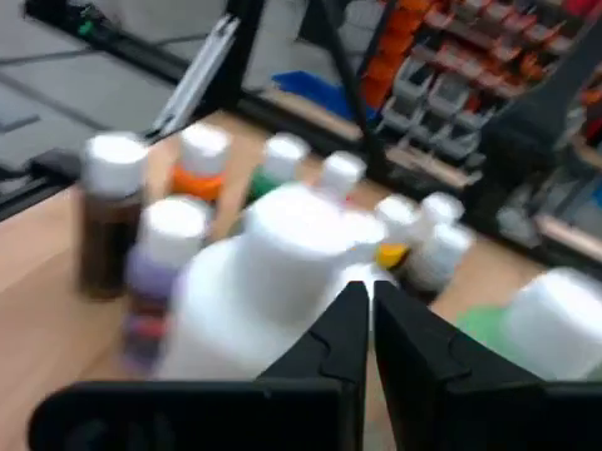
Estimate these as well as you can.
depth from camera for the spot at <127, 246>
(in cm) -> ~23.0 centimetres
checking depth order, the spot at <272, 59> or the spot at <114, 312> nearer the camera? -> the spot at <114, 312>
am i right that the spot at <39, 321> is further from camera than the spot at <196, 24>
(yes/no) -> no
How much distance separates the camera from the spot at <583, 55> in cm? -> ~41.8 centimetres
